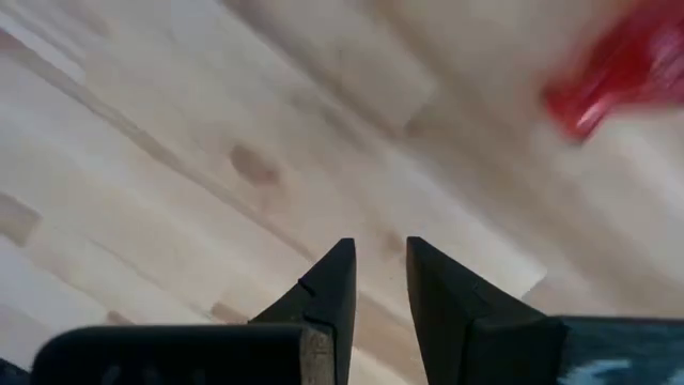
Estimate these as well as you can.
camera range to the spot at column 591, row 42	19.3 cm.
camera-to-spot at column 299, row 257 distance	24.0 cm.
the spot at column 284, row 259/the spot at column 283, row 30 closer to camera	The spot at column 283, row 30.
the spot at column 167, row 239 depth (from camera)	23.8 cm.
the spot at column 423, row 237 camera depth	23.3 cm.
